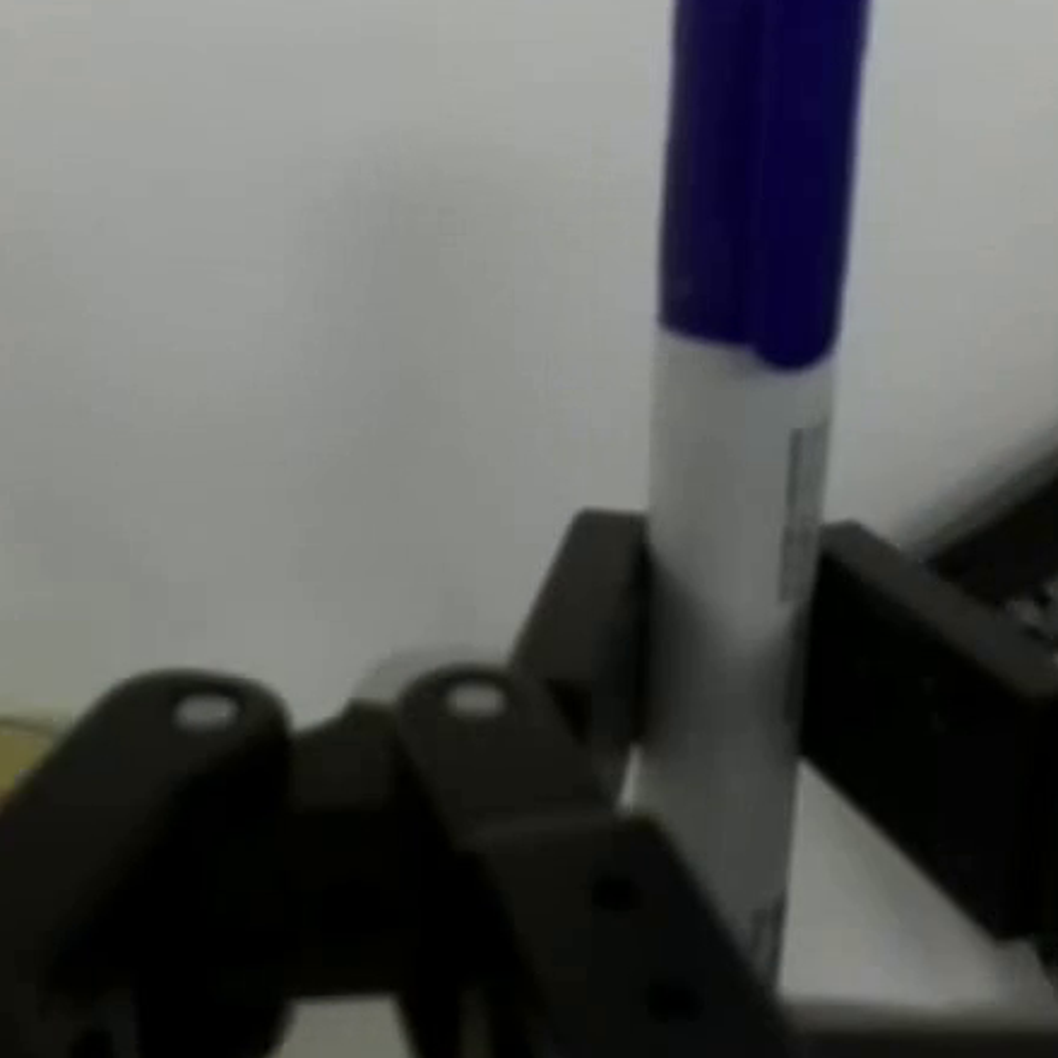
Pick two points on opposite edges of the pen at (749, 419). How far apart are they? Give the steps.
Real size ~ 1.5 cm
Opposite edges: (651, 412), (829, 425)
Apparent size = sqrt((829 - 651)**2 + (425 - 412)**2) = 178 px
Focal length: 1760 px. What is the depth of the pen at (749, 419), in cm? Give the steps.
Distance = focal length * real size / apparent size = 1760 * 1.5 / 178 = 14.8 cm
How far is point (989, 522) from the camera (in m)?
0.263
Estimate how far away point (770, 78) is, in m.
0.130
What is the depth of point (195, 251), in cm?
24.7
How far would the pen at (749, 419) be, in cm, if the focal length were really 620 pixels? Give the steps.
Distance = focal length * real size / apparent size = 620 * 1.5 / 178 = 5.2 cm
